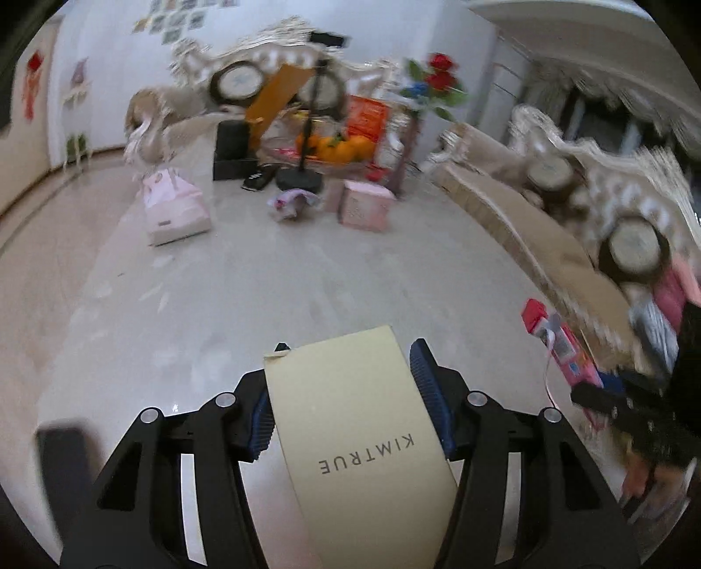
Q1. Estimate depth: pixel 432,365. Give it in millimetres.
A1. 89

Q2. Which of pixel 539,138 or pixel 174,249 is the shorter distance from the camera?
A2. pixel 174,249

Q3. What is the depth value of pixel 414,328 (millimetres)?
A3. 290

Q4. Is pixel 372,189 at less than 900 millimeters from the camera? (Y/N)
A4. Y

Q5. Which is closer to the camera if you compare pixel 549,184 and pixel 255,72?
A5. pixel 549,184

